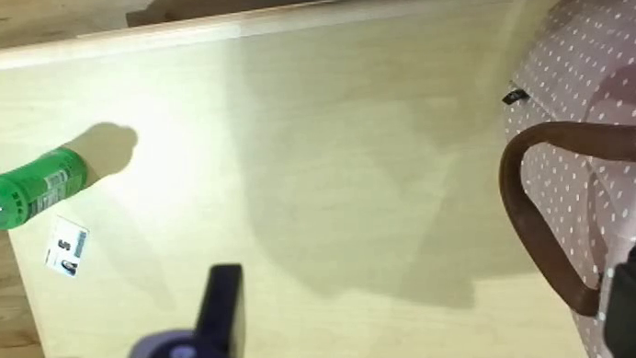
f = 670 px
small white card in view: yes
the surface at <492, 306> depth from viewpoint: 87.7 cm
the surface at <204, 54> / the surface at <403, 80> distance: 25.3 cm
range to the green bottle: 83.3 cm
